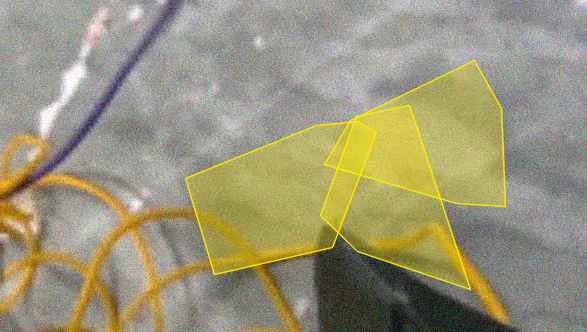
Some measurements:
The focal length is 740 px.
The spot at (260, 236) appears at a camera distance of 16.4 centimeters.
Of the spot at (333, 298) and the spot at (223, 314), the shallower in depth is the spot at (333, 298).
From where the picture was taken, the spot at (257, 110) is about 16.5 centimeters away.
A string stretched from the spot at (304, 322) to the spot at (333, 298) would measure 2.9 centimeters.
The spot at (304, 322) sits 15.9 centimeters from the camera.
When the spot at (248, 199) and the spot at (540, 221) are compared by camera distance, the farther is the spot at (248, 199).
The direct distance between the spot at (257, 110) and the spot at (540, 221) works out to 6.2 centimeters.
